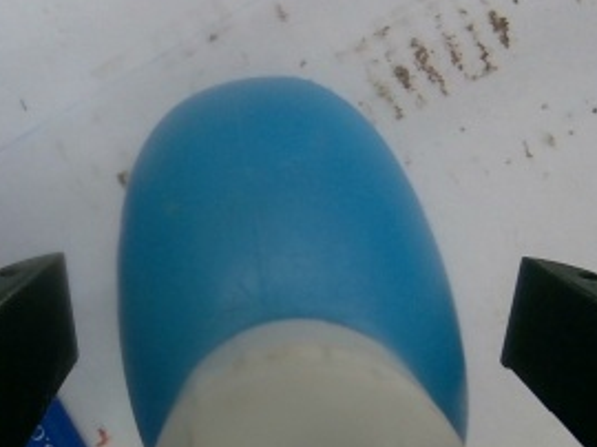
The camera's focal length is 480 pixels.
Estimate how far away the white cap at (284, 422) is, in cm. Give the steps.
Physical size ≈ 2.4 cm
Edges: (166, 422), (447, 422)
Size in the image = 447 − 166 = 281 px
Depth = focal length × physical size / size in the image = 480 × 2.4 / 281 = 4.1 cm
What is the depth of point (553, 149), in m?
0.215
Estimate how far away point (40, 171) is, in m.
0.228
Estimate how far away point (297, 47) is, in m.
0.213
